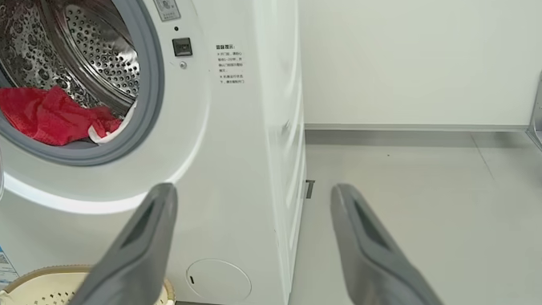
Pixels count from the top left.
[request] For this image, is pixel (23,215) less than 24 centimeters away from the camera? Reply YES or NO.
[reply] NO
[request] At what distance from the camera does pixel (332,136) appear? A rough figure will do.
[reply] Maybe 122 centimeters.
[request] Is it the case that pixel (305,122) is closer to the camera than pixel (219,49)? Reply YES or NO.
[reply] NO
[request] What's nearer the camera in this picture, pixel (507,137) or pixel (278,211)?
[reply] Going with pixel (278,211).
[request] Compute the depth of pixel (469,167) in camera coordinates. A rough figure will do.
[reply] I'd say 101 centimeters.
